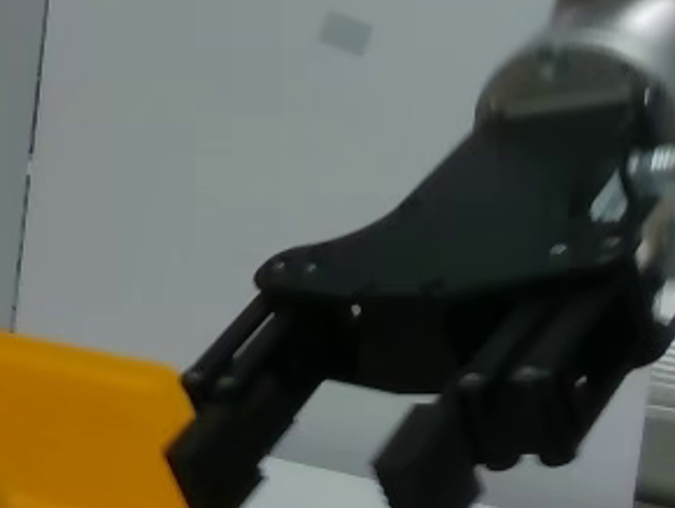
1. From the camera's point of view, is the spot at x=31, y=122 or the spot at x=652, y=425 farther away?
the spot at x=652, y=425
2. Give me the range from the camera to the spot at x=117, y=15.
approx. 89.2cm
3. How far off is the spot at x=652, y=425 from the spot at x=10, y=108?
approx. 212.5cm
4. camera to the spot at x=10, y=108 distance pls
approx. 87.1cm
5. How far is the spot at x=112, y=299 from where the picture was taken?
approx. 90.9cm
6. How far away does the spot at x=392, y=50 sit from the point where this was shot?
approx. 86.5cm
